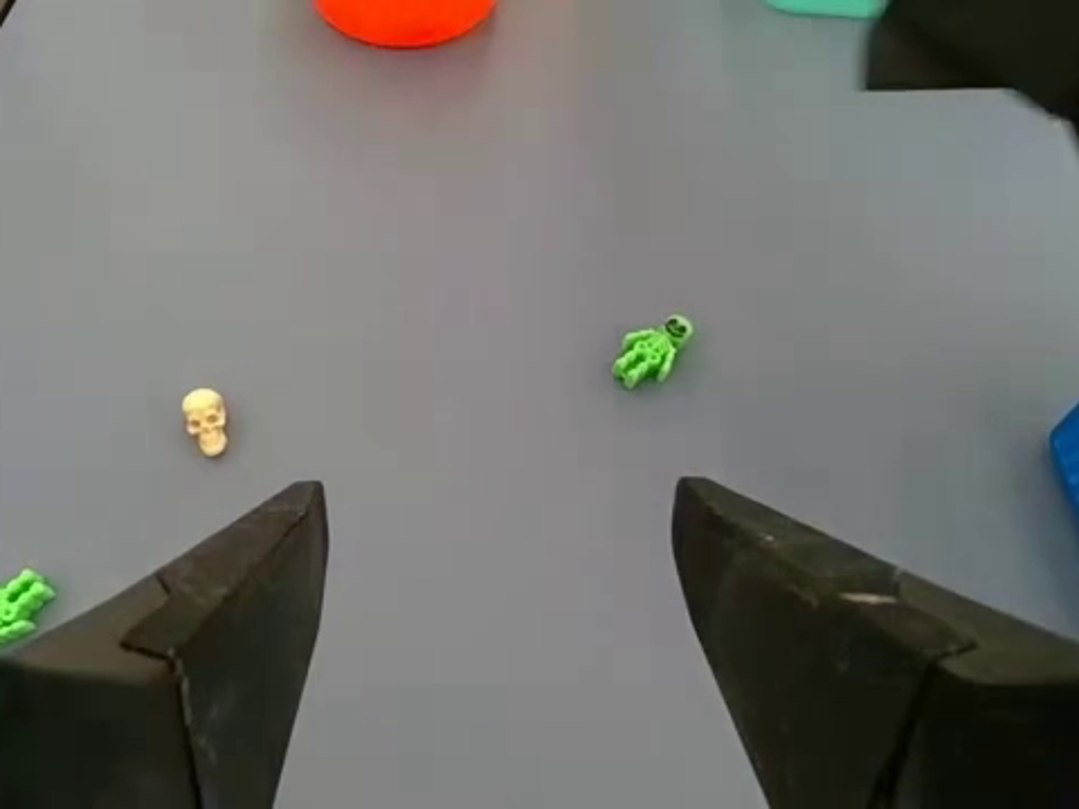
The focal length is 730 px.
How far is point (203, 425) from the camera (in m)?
0.257
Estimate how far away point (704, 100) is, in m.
0.345
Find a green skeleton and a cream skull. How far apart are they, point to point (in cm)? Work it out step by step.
Green skeleton: pixel (650, 344), depth ≈ 27.2 cm
Cream skull: pixel (205, 416), depth ≈ 25.7 cm
Difference across the image ≈ 16.4 cm
Depth difference = 27.2 - 25.7 = 1.5 cm
Straight-line distance = √(difference across the image² + depth difference²) = √(16.4² + 1.5²) = 16.5 cm
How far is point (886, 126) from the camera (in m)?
0.338
